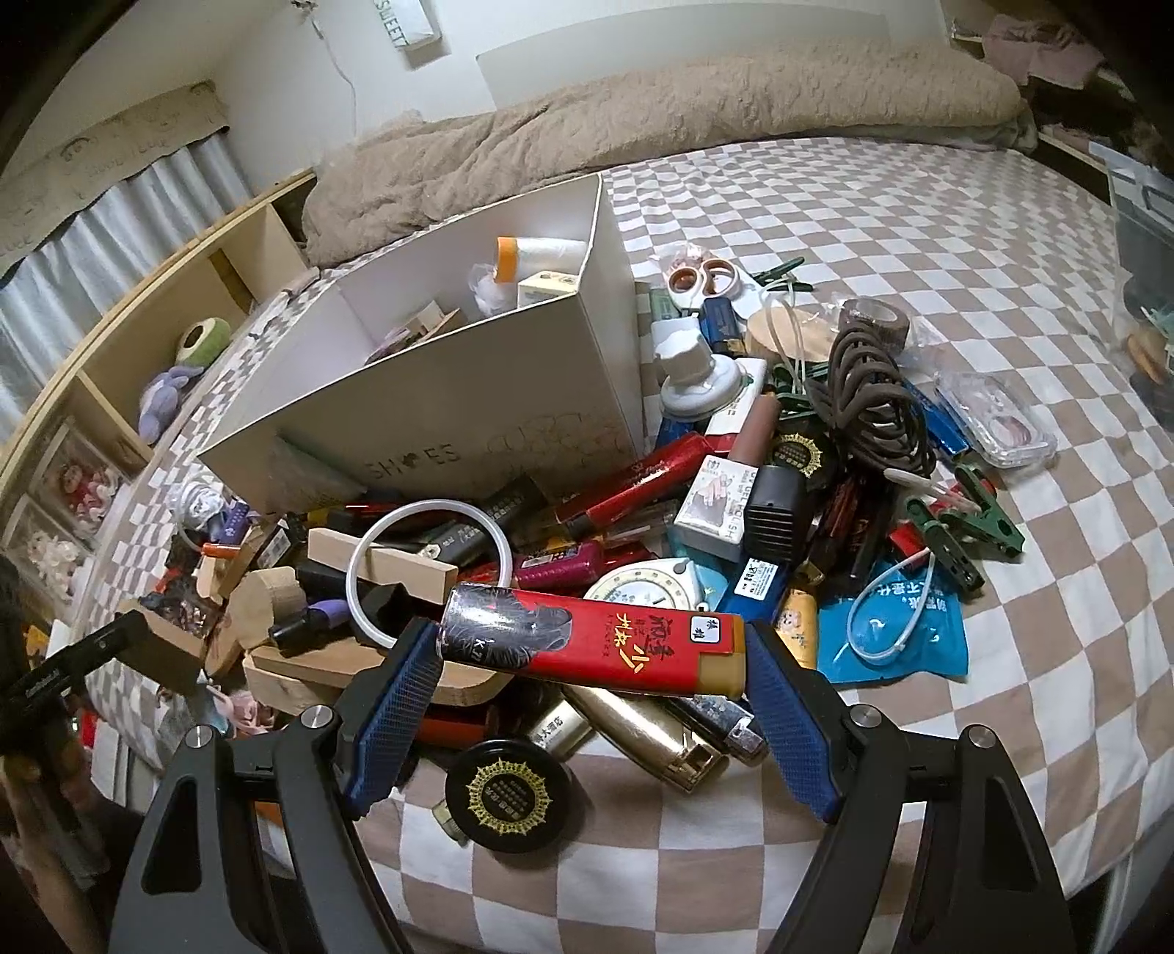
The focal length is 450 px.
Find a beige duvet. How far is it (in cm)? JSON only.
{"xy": [660, 125], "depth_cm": 68.1}
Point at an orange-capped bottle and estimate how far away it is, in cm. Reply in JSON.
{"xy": [536, 257], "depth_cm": 34.1}
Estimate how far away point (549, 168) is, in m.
0.782
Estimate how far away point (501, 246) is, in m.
0.328
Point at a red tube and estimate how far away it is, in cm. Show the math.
Pixel: (595, 638)
Edge pixels: (589, 685), (599, 601)
Span in pixels = sqrt((599 - 589)^2 + (685 - 601)^2) = 85 px
Actual span: about 2.1 cm
Distance = focal length * actual span / span in pixels = 450 * 2.1 / 85 = 11.1 cm
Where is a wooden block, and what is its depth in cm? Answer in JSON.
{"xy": [382, 562], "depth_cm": 20.7}
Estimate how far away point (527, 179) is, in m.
0.800
